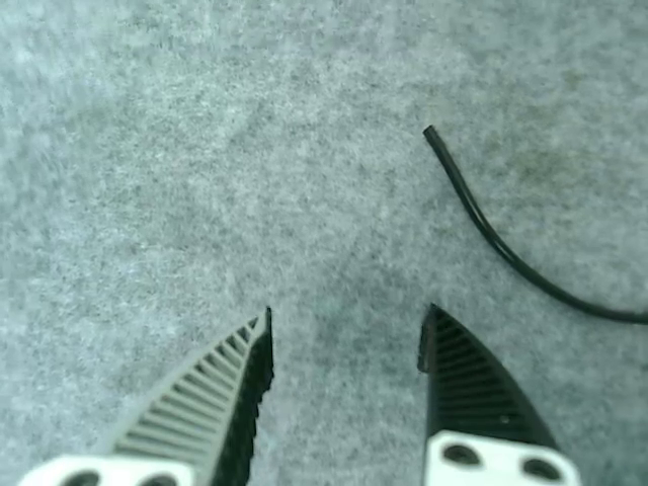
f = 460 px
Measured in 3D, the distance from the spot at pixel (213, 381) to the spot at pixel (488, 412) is 0.057m.
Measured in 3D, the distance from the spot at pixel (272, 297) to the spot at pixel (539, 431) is 0.104m.
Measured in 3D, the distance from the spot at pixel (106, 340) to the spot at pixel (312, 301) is 0.078m.
